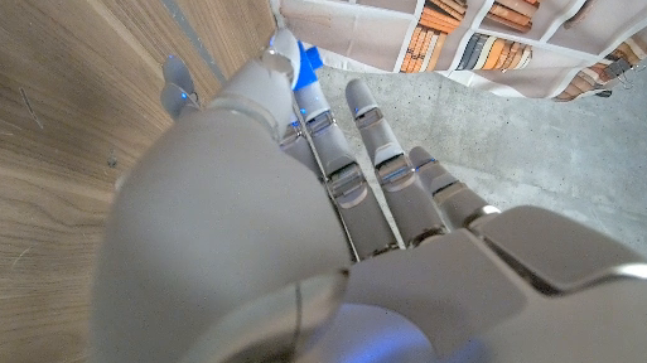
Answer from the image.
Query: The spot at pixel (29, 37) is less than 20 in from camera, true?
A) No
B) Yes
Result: B
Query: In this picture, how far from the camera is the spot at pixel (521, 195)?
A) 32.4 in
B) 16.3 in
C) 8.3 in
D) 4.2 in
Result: A
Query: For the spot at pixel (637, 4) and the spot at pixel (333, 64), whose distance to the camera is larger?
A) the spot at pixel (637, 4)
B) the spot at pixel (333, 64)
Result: B
